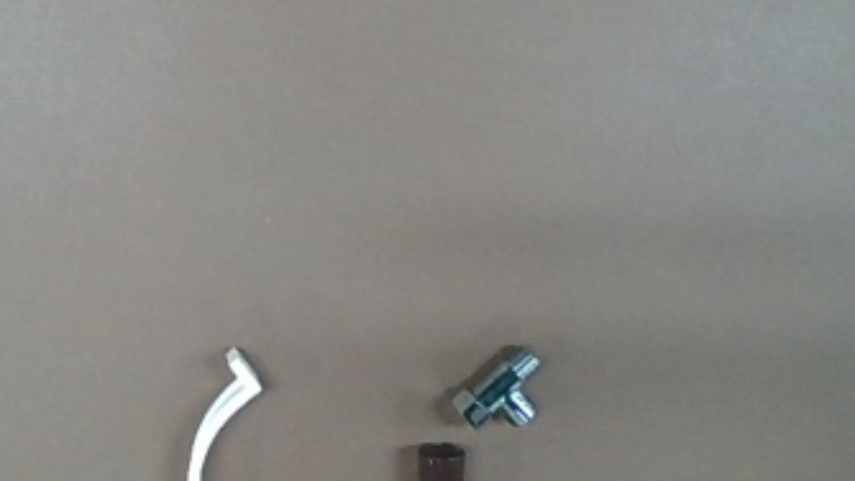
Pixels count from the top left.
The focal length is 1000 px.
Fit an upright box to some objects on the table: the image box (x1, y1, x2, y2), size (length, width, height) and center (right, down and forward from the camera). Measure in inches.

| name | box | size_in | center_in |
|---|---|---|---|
| silver metal connector | [451, 345, 543, 427] | [2.0, 1.9, 0.7] | [1.7, 3.6, 25.1] |

